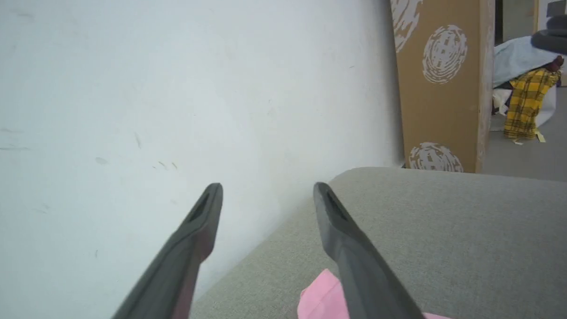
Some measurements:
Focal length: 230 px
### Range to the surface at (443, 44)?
70.5 centimetres.

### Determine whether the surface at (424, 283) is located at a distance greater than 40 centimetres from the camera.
No.

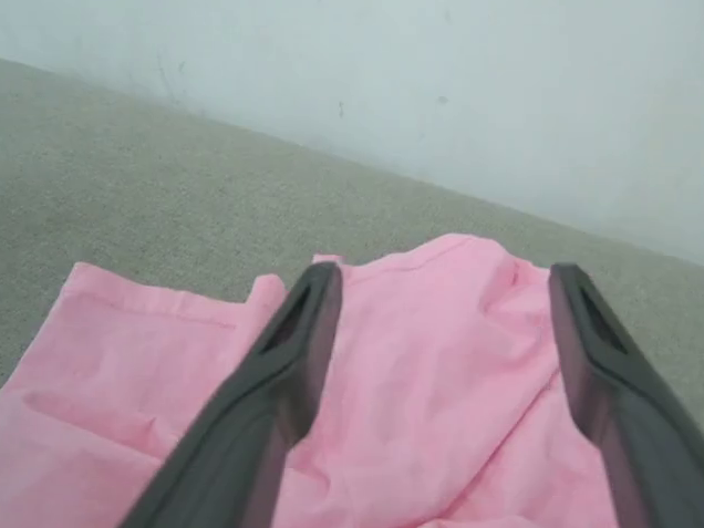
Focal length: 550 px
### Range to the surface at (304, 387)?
8.6 centimetres.

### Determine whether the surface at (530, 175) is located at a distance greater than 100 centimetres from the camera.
No.

